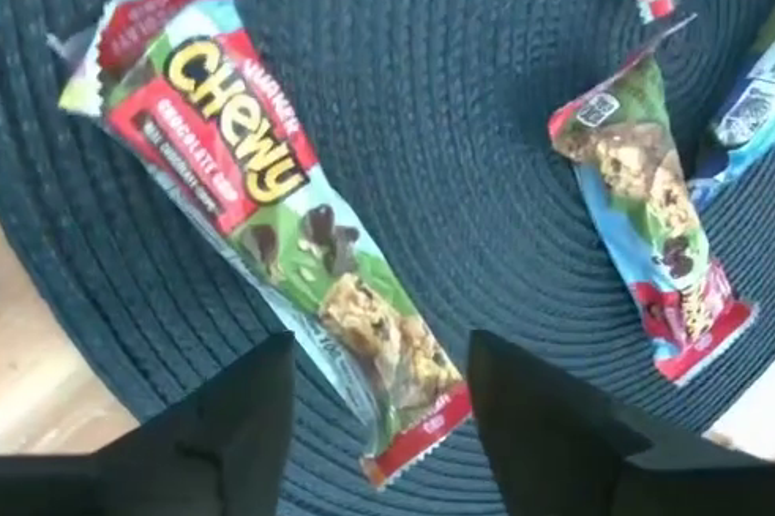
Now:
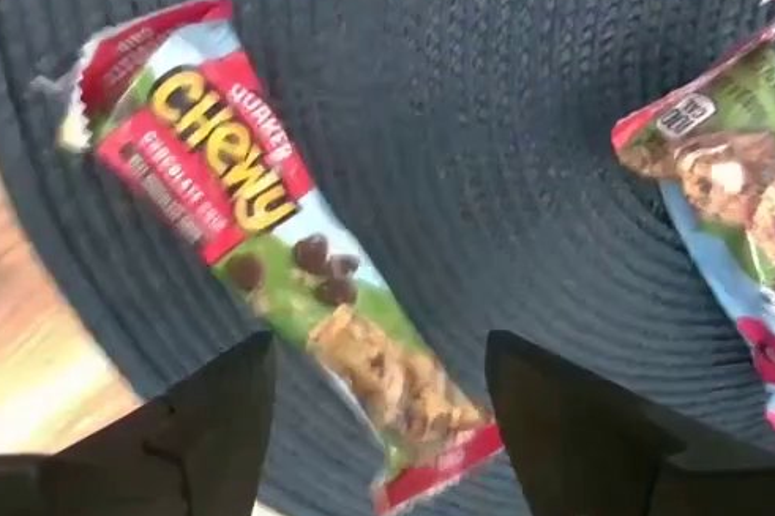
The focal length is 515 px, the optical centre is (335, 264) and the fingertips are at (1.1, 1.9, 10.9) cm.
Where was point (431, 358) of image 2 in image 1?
[421, 324]
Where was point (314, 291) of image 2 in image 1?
[321, 260]
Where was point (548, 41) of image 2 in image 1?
[493, 46]
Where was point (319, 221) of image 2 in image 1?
[325, 194]
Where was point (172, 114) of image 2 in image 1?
[188, 83]
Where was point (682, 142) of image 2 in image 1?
[597, 131]
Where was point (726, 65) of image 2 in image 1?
[624, 71]
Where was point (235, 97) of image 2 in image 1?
[248, 70]
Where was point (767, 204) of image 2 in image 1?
[659, 180]
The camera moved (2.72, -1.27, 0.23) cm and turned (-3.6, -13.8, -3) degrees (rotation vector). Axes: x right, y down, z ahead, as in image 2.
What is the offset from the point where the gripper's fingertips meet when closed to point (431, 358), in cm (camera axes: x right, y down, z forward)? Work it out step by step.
In image 1: (421, 324)
Lens distortion: small
Corrected for the turn = (421, 324) rotated by (3.6, 13.8, 3) degrees = (553, 303)
Parallax in x = 553 - 431 = 122 px
Pixels from centre = 553 - 335 = 218 px
Depth = (focal length * move right - pixels from centre * move ahead) / parallax = (515 * 2.72 - 218 * 0.23) / 122 = (1400.8 - 50.14) / 122 = 1350.66 / 122 = 11.1 cm
Right of the camera = (x - centre x) * depth / focal length = (431 - 335) * 11.1 / 515 = 2.1 cm
Down from the camera = (y - centre y) * depth / focal length = (358 - 264) * 11.1 / 515 = 2.0 cm
From the fingertips = (right, down, depth) - fingertips = (2.1, 2.0, 11.1) - (1.1, 1.9, 10.9) = (1.0, 0.1, 0.2) cm
Between the fingers? yes
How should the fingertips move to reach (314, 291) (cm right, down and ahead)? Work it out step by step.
In image 1: (321, 260)
Lens distortion: small
Corrected for the turn = (321, 260) rotated by (3.6, 13.8, 3) degrees = (448, 230)
Parallax in x = 448 - 314 = 134 px
Pixels from centre = 448 - 335 = 113 px
Depth = (focal length * move right - pixels from centre * move ahead) / parallax = (515 * 2.72 - 113 * 0.23) / 134 = (1400.8 - 25.99) / 134 = 1374.81 / 134 = 10.3 cm
Right of the camera = (x - centre x) * depth / focal length = (314 - 335) * 10.3 / 515 = -0.4 cm
Down from the camera = (y - centre y) * depth / focal length = (291 - 264) * 10.3 / 515 = 0.5 cm
From the fingertips = (right, down, depth) - fingertips = (-0.4, 0.5, 10.3) - (1.1, 1.9, 10.9) = (-1.5, -1.4, -0.6) cm
Between the fingers? maybe
